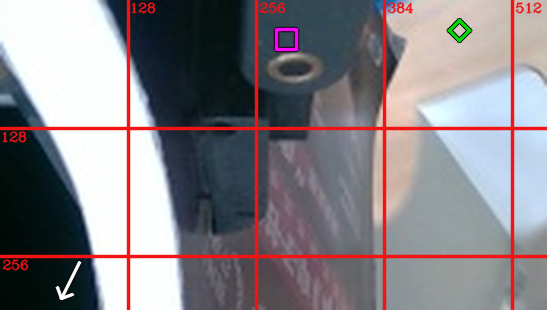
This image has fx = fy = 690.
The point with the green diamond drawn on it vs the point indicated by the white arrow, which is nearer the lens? point with the green diamond drawn on it
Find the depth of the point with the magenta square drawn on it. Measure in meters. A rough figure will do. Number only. 0.07
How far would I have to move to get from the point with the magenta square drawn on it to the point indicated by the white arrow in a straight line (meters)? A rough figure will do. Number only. 1.29
